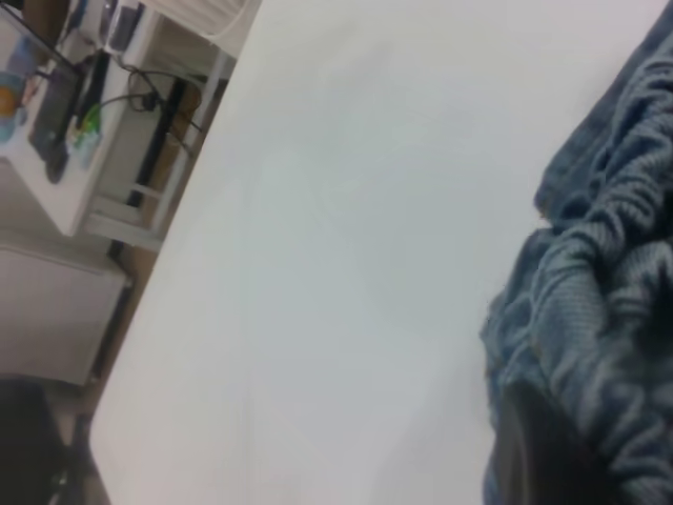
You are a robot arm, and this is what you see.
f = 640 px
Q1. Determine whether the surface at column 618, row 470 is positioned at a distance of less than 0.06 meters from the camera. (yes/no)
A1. No.

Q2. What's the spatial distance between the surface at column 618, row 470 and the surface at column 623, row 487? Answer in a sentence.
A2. The distance from the surface at column 618, row 470 to the surface at column 623, row 487 is 0.003 meters.

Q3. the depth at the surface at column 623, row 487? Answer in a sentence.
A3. The distance from the camera to the surface at column 623, row 487 is 0.109 meters.

